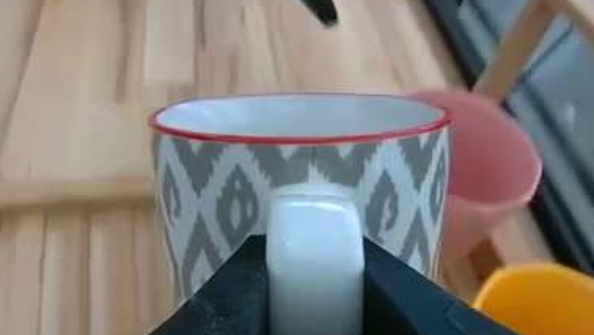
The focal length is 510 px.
is the point at (420, 329) closer than 0.036 m to the camera

No

Which is nearer to the camera, would you say: the point at (146, 5) or the point at (451, 282)?

The point at (451, 282)

What depth would a depth sensor at the camera report for the point at (429, 134), in metres? A rough figure will do.

0.13 m

Next, the distance between the point at (145, 35) and the point at (420, 329). I need it in metres. A rough figure will do.

0.43 m

Can you tell how far the point at (25, 0) is from the camera, in metres? A rough figure will do.

0.45 m

What depth does the camera see the point at (145, 35) at, in metres? A rough figure will do.

0.45 m

The point at (146, 5) from the point at (429, 134), distance, in metres? A rough figure will do.

0.42 m

Find the depth of the point at (569, 254). I need it in metres. A rough figure will do.

0.37 m

